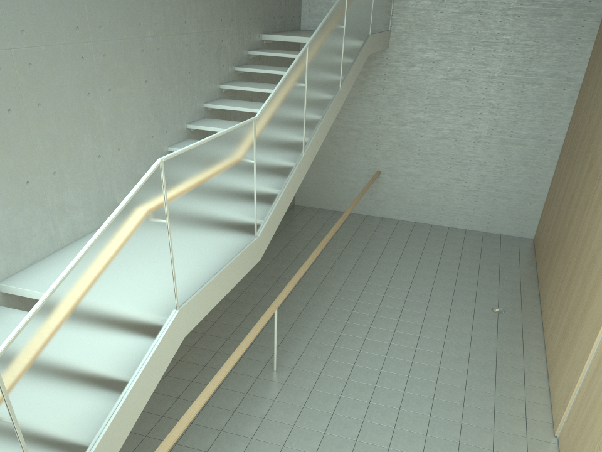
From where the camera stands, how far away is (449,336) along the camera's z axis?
22.4ft

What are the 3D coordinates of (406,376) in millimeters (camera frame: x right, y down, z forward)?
(1218, 1668, 5916)

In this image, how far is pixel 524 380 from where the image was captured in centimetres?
594

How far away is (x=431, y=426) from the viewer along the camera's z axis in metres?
5.09

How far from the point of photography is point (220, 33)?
25.0ft

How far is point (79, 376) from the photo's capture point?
278 cm

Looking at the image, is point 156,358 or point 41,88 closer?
point 156,358

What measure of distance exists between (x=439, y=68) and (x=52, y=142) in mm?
7107

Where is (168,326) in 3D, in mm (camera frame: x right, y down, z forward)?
(-922, 672, 3669)

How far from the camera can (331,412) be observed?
5243 millimetres

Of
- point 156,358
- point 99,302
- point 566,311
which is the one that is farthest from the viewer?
point 566,311

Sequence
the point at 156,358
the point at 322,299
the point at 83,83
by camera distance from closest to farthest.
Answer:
1. the point at 156,358
2. the point at 83,83
3. the point at 322,299

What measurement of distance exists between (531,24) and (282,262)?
5270mm

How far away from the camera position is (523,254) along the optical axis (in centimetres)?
958

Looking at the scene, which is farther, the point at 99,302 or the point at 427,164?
the point at 427,164

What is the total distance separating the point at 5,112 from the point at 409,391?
442 cm

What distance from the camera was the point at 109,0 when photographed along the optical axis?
17.9 ft

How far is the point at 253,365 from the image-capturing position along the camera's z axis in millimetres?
6011

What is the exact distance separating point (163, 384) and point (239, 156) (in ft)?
8.53

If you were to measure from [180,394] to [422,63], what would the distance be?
7204 millimetres

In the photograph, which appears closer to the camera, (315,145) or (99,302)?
(99,302)

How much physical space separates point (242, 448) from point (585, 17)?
8323mm

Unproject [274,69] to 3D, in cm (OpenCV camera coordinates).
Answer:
(-35, -196, 802)
